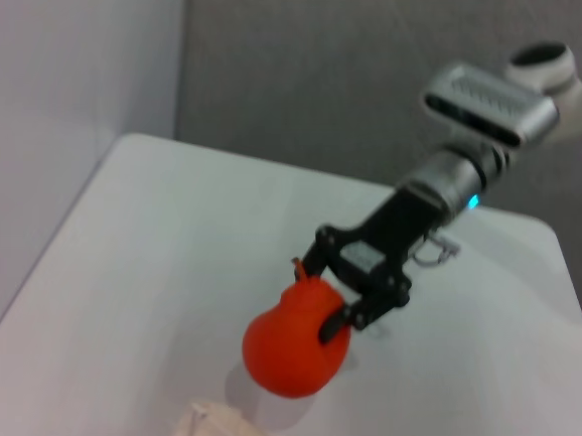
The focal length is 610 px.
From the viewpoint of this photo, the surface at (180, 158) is 768 mm away.
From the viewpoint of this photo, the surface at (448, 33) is 950 mm away.
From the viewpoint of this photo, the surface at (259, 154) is 1148 mm away.
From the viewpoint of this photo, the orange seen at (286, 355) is 435 mm away.
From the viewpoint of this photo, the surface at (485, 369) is 606 mm away.
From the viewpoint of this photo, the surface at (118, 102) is 754 mm away.
